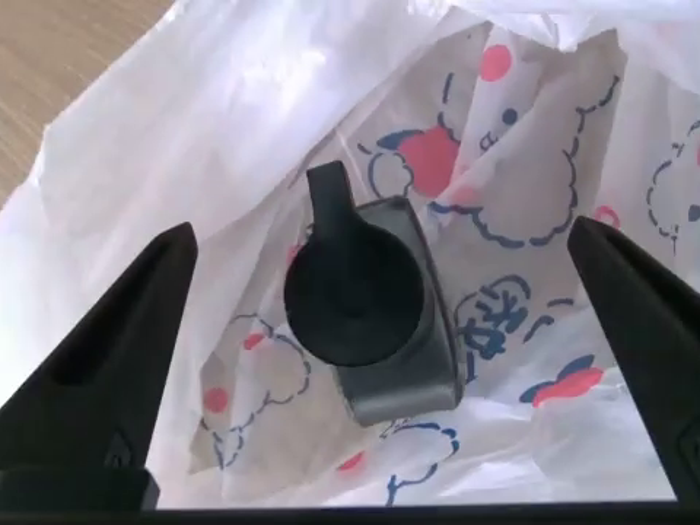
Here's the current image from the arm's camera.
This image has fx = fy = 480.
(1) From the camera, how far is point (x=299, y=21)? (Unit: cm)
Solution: around 22.9 centimetres
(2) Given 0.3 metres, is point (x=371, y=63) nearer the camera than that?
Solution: yes
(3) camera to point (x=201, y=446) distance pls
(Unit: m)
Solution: around 0.240 metres
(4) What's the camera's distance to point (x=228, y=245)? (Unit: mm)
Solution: around 240 millimetres
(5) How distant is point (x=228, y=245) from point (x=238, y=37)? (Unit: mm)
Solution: around 103 millimetres
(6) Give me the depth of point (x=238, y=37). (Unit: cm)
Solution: around 23.1 centimetres
